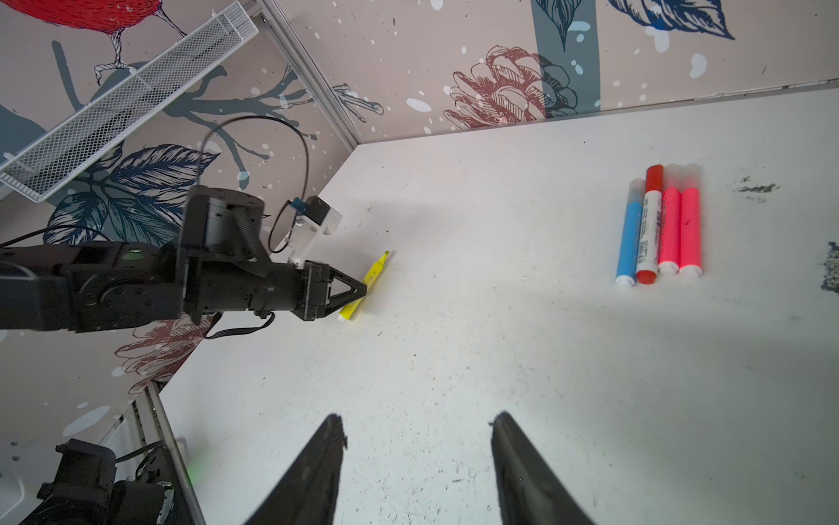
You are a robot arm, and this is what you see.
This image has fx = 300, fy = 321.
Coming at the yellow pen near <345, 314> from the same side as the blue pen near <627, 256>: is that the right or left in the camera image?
right
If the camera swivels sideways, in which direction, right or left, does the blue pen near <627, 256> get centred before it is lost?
right
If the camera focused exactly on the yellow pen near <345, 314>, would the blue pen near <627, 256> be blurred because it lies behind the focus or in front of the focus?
in front of the focus
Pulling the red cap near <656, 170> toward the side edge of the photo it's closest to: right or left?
right
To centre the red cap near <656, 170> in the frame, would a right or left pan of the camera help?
right
